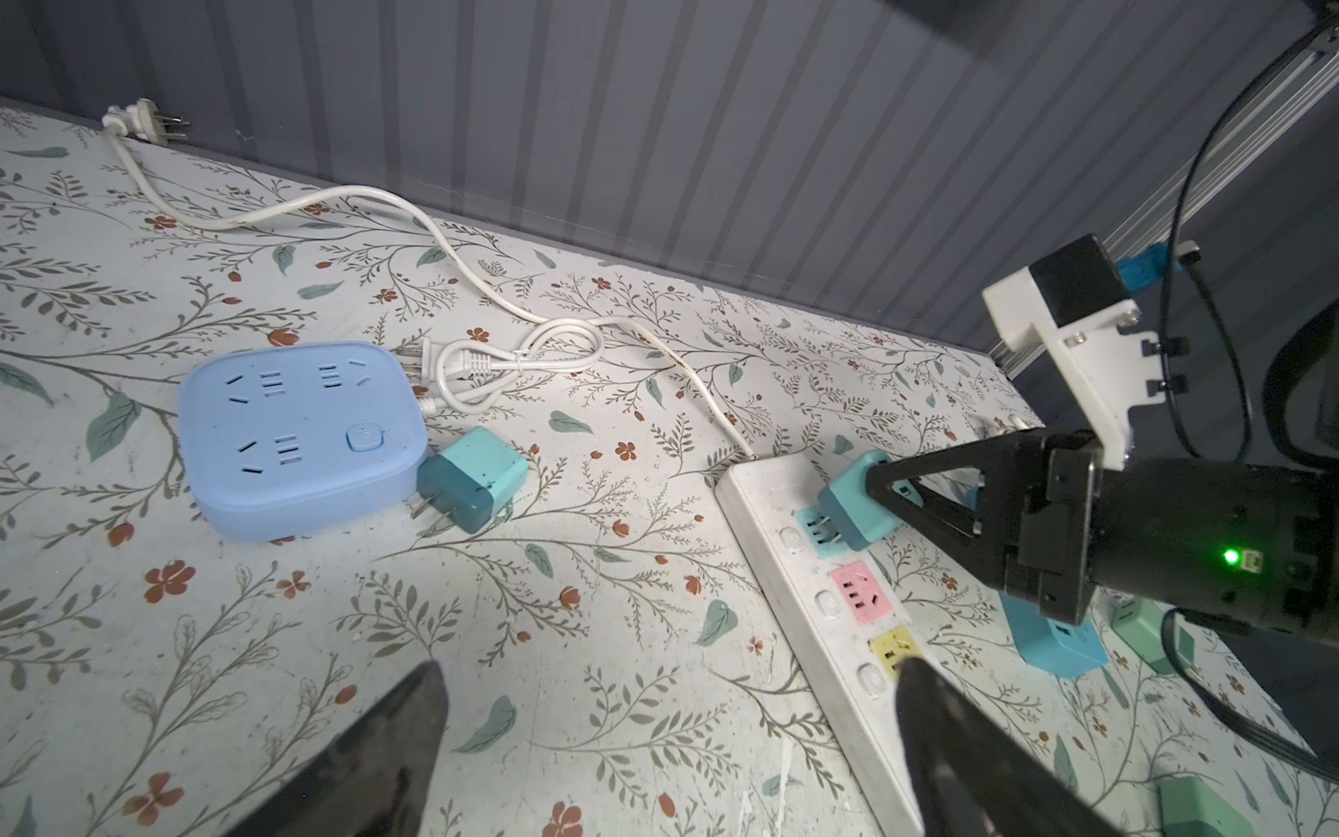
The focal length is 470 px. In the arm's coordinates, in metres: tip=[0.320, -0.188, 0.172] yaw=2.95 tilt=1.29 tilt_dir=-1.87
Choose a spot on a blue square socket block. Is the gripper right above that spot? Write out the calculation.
Blue square socket block: pixel (862, 521)
Spot straight below the gripper: (535, 822)
Error right in the picture ≈ 0.155 m
Error up in the picture ≈ 0.129 m
Picture right, in the arm's axes = (cos(yaw), sin(yaw)) = (cos(2.95), sin(2.95)) = (-0.982, 0.190)
Picture up, in the arm's axes = (-sin(yaw), cos(yaw)) = (-0.190, -0.982)
Move = error right × picture right + error up × picture up = 0.155 × (-0.982, 0.190) + 0.129 × (-0.190, -0.982) = (-0.177, -0.097) m
Target = tip + move = (0.320, -0.188) + (-0.177, -0.097) = (0.143, -0.285) m
Distance to move = √((-0.177)² + (-0.097)²) = 0.202 m
Lined up (within 0.02 m)? 0.202 ≥ 0.02, so no
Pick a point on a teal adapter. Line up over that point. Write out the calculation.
Teal adapter: pixel (471, 478)
Spot straight below the gripper: (535, 822)
Error right in the picture ≈ -0.065 m
Error up in the picture ≈ 0.132 m
Picture right, in the arm's axes = (cos(yaw), sin(yaw)) = (cos(2.95), sin(2.95)) = (-0.982, 0.190)
Picture up, in the arm's axes = (-sin(yaw), cos(yaw)) = (-0.190, -0.982)
Move = error right × picture right + error up × picture up = -0.065 × (-0.982, 0.190) + 0.132 × (-0.190, -0.982) = (0.039, -0.142) m
Target = tip + move = (0.320, -0.188) + (0.039, -0.142) = (0.359, -0.330) m
Distance to move = √(0.039² + (-0.142)²) = 0.147 m
Lined up before the move (within 0.02 m)? 0.147 ≥ 0.02, so no
